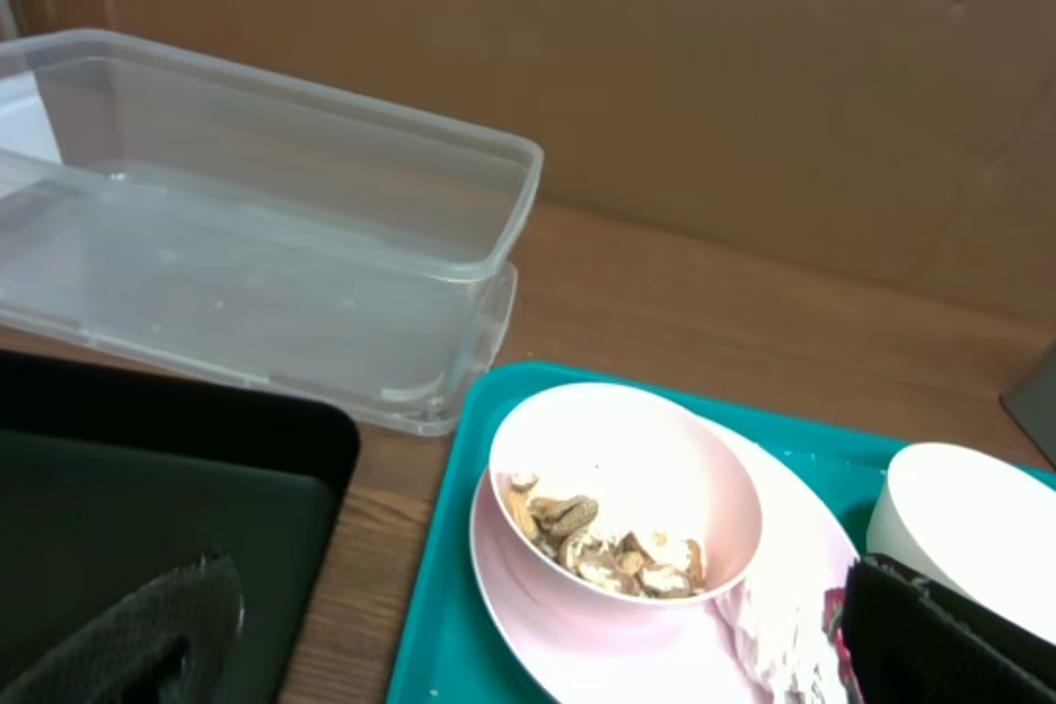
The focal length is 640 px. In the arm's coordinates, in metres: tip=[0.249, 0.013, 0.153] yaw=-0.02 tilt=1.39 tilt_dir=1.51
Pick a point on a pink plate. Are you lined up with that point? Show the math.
Pink plate: pixel (591, 665)
Going straight down, the gripper lands: below the picture
Offset right in the picture ≈ 0.056 m
Offset up in the picture ≈ 0.068 m
Picture right, in the arm's axes = (cos(yaw), sin(yaw)) = (cos(-0.02), sin(-0.02)) = (1.000, -0.020)
Picture up, in the arm's axes = (-sin(yaw), cos(yaw)) = (0.020, 1.000)
Move = offset right × picture right + offset up × picture up = 0.056 × (1.000, -0.020) + 0.068 × (0.020, 1.000) = (0.057, 0.067) m
New position = tip + move = (0.249, 0.013) + (0.057, 0.067) = (0.306, 0.080) m
Distance to move = √(0.057² + 0.067²) = 0.088 m
Lined up (within 0.02 m)? 0.088 ≥ 0.02, so no
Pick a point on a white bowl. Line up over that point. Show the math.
White bowl: pixel (974, 525)
Going straight down, the gripper lands: below the picture
Offset right in the picture ≈ 0.278 m
Offset up in the picture ≈ 0.167 m
Picture right, in the arm's axes = (cos(yaw), sin(yaw)) = (cos(-0.02), sin(-0.02)) = (1.000, -0.020)
Picture up, in the arm's axes = (-sin(yaw), cos(yaw)) = (0.020, 1.000)
Move = offset right × picture right + offset up × picture up = 0.278 × (1.000, -0.020) + 0.167 × (0.020, 1.000) = (0.281, 0.161) m
New position = tip + move = (0.249, 0.013) + (0.281, 0.161) = (0.530, 0.174) m
Distance to move = √(0.281² + 0.161²) = 0.324 m
Lined up before the move (within 0.02 m)? 0.324 ≥ 0.02, so no
